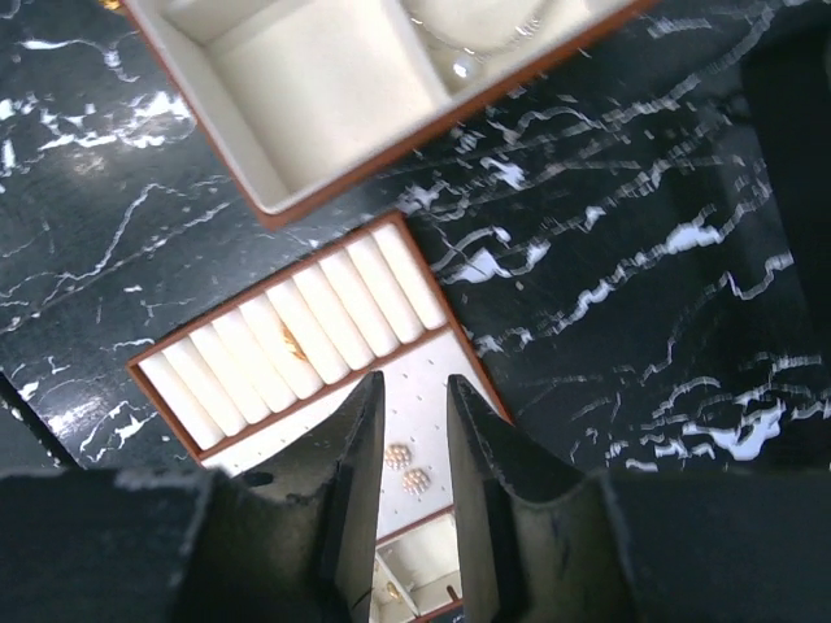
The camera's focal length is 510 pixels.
Input: For alignment with the brown wooden cream-lined box @ (309, 94), what lateral step should the arm take?
[A] left 49 millimeters
[B] right 49 millimeters
Output: [A]
Input: Along the direction of approach, how far does the brown wooden cream-lined box @ (309, 94) lie ahead of the tips?
[A] 149 millimeters
[B] 303 millimeters
[C] 618 millimeters
[D] 73 millimeters
Output: [A]
